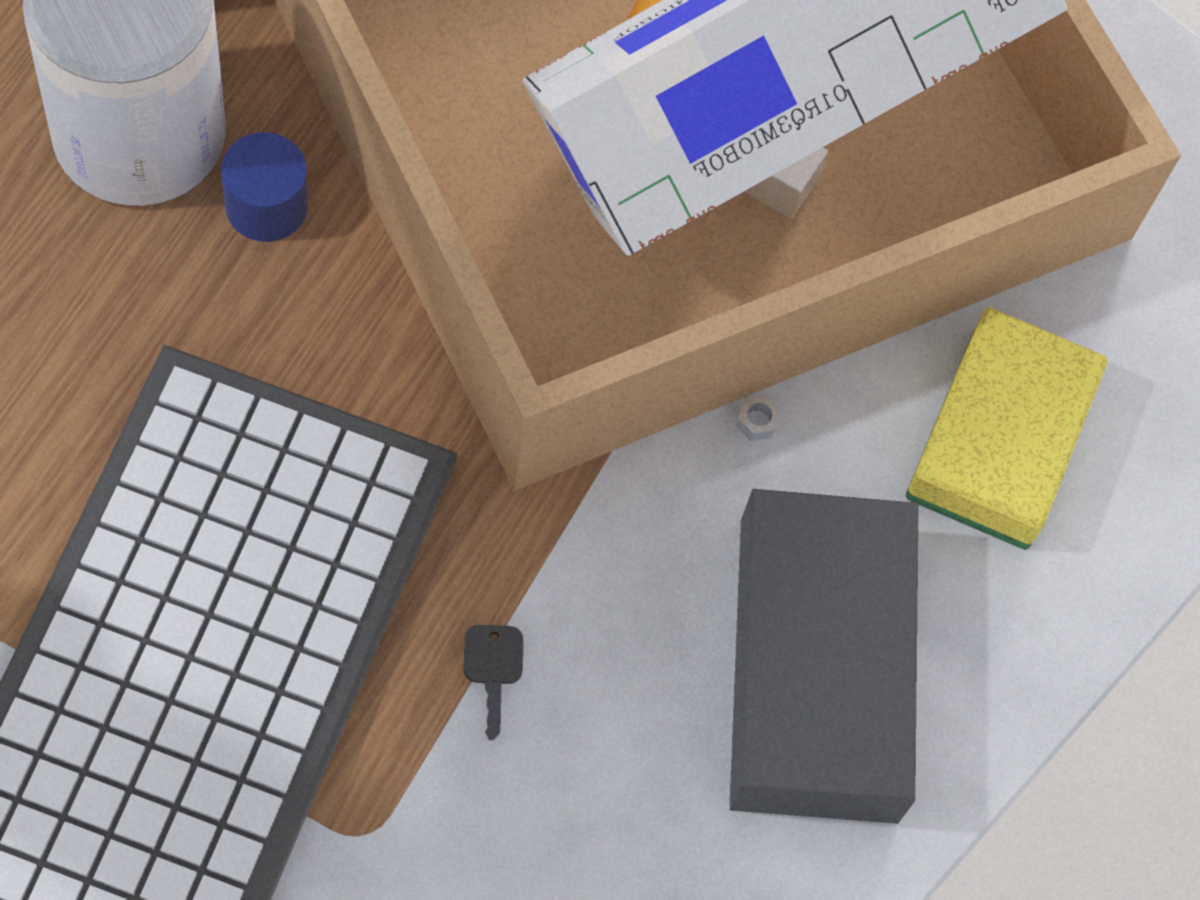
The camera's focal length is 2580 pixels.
The estimated depth of the cylinder at (265, 186) from the camera is 107.7 centimeters.
The estimated depth of the sponge at (1007, 428) from the camera is 106.7 centimeters.
Looking through the camera, the can at (130, 93) is about 101.5 centimeters away.
The point at (590, 470) appears at a camera distance of 107.4 centimeters.
